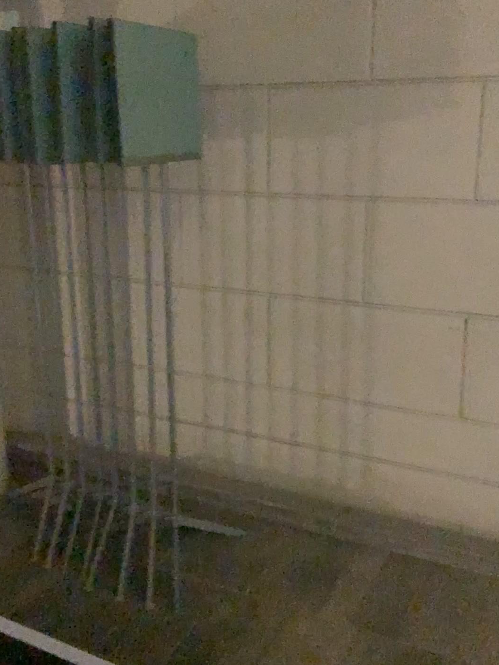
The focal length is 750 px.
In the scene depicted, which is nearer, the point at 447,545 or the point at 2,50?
the point at 2,50

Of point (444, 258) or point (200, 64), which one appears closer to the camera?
point (444, 258)

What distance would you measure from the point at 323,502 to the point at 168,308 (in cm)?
103

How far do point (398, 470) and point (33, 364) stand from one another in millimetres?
1810

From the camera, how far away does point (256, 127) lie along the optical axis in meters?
2.87

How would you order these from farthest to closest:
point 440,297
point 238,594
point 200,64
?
point 200,64, point 440,297, point 238,594

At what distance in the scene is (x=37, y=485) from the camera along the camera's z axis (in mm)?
3130

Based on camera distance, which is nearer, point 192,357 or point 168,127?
point 168,127

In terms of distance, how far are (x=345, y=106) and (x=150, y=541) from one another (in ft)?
5.70

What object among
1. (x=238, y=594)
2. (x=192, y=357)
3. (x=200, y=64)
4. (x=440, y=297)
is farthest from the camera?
(x=192, y=357)

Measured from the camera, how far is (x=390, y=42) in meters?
2.56

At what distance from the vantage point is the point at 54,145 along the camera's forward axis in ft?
7.56

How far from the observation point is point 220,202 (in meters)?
3.01

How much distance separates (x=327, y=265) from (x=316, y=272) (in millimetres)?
53

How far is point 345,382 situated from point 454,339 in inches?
18.4

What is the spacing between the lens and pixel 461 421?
9.16 feet

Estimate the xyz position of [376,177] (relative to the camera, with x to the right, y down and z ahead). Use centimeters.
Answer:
(46, -56, 271)

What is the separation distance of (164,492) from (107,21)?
187 cm

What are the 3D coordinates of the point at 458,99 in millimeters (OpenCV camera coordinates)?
(702, -783, 2514)

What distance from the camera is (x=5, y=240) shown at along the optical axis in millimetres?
3426

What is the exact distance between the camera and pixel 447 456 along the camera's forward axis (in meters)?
2.85

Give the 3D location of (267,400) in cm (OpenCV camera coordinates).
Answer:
(7, 28, 315)

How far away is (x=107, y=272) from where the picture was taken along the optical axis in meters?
3.30
